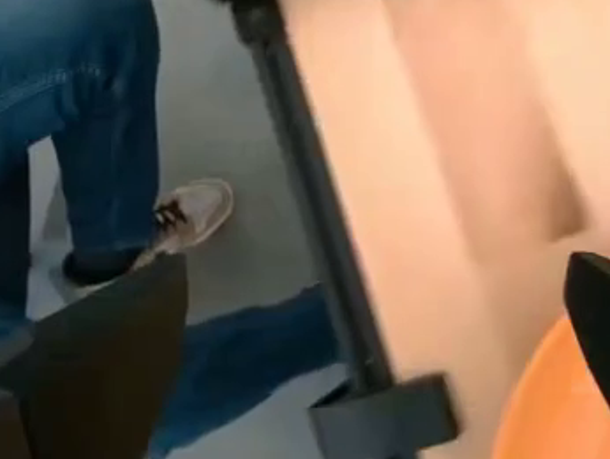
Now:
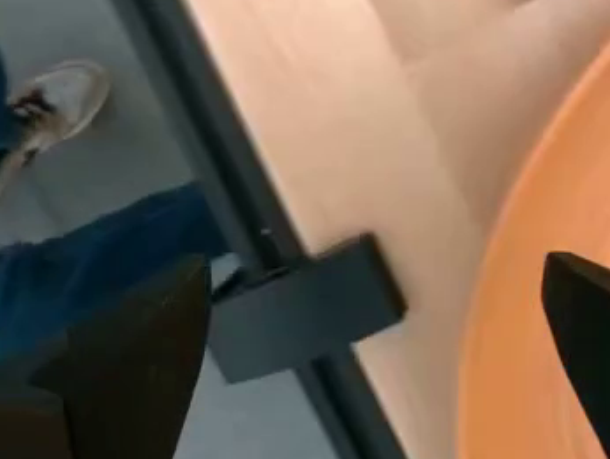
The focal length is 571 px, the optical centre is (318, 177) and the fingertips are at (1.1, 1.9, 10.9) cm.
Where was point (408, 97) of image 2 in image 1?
[477, 290]
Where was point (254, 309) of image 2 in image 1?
[354, 413]
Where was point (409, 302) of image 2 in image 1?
[462, 428]
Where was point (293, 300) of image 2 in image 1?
[381, 412]
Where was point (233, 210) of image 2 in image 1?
[350, 342]
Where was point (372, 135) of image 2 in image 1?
[451, 308]
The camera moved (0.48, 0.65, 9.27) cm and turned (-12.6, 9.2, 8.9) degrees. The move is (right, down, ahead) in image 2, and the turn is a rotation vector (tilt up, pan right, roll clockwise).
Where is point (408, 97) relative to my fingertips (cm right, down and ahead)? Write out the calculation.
In image 1: (477, 290)
Lens distortion: small
With the camera's turn undone = (477, 290) rotated by (12.6, -9.2, -8.9) degrees = (385, 144)
Disparity in y = 144 - 97 = 47 px
Pixels from centre = 144 - 177 = -33 px
Depth = (focal length · move down - pixels from centre · move ahead) / disparity = (571 · 0.65 - (-33) · 9.27) / 47 = (371.15 - (-305.91)) / 47 = 677.06 / 47 = 14.4 cm
Right of the camera = (x - centre x) · depth / focal length = (408 - 318) · 14.4 / 571 = 2.3 cm
Down from the camera = (y - centre y) · depth / focal length = (97 - 177) · 14.4 / 571 = -2.0 cm
Offset = (right, down, depth) - fingertips = (2.3, -2.0, 14.4) - (1.1, 1.9, 10.9) = (1.2, -3.9, 3.5) cm
Between the fingers? no
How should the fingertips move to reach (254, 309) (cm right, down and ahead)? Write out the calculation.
In image 1: (354, 413)
Lens distortion: small
With the camera's turn undone = (354, 413) rotated by (12.6, -9.2, -8.9) degrees = (287, 275)
Disparity in y = 275 - 309 = -34 px
Pixels from centre = 275 - 177 = 98 px
Depth = (focal length · move down - pixels from centre · move ahead) / disparity = (571 · 0.65 - 98 · 9.27) / (-34) = (371.15 - 908.46) / (-34) = -537.31 / (-34) = 15.8 cm
Right of the camera = (x - centre x) · depth / focal length = (254 - 318) · 15.8 / 571 = -1.8 cm
Down from the camera = (y - centre y) · depth / focal length = (309 - 177) · 15.8 / 571 = 3.7 cm
Offset = (right, down, depth) - fingertips = (-1.8, 3.7, 15.8) - (1.1, 1.9, 10.9) = (-2.9, 1.8, 4.9) cm
Between the fingers? no
